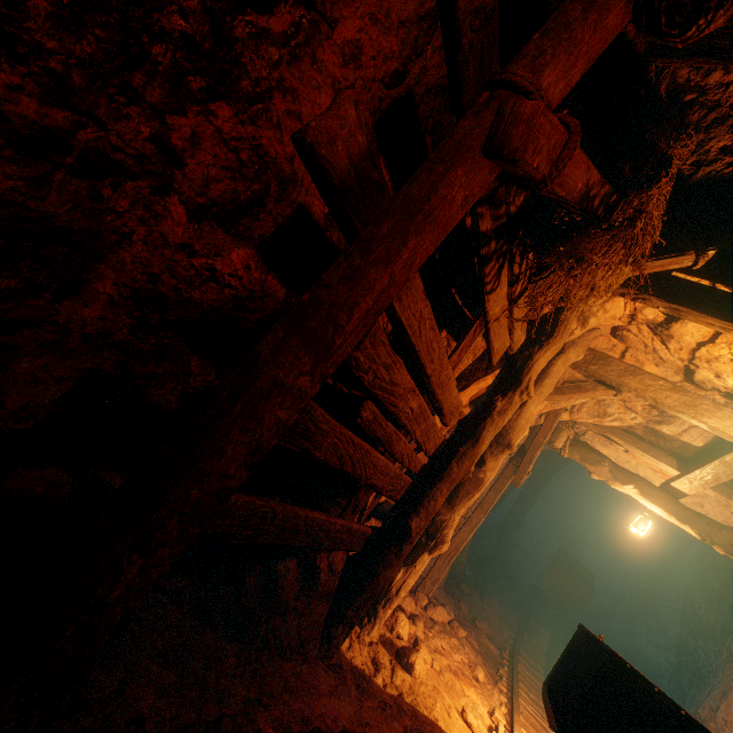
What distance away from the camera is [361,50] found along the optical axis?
58.5 inches

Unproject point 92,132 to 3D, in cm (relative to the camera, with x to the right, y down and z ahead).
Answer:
(-79, -68, 106)

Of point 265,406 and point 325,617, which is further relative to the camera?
point 325,617

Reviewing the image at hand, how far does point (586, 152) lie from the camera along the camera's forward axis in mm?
2172

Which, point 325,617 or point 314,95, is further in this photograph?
point 325,617

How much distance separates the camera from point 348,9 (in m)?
1.40

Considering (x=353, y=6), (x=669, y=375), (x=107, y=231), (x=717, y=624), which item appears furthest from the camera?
(x=717, y=624)

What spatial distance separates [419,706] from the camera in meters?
3.44

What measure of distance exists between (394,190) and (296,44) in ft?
2.51

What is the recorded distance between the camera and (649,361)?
15.2 ft

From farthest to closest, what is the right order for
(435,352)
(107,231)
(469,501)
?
1. (469,501)
2. (435,352)
3. (107,231)

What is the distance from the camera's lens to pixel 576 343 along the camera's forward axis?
4594 mm

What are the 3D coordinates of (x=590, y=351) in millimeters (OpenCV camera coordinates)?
(2940, -203, 4812)

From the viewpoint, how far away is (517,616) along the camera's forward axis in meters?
9.34

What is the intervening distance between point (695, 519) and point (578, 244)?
578 centimetres

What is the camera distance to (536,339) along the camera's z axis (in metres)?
3.61

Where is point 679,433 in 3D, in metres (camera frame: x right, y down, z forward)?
(4.49, 0.96, 5.26)

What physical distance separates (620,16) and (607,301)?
2.72 meters

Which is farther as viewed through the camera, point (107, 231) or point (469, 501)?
point (469, 501)

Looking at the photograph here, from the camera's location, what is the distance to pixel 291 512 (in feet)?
6.61

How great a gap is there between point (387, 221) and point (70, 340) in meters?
1.19

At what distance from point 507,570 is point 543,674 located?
3432 mm

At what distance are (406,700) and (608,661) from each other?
1.86 metres
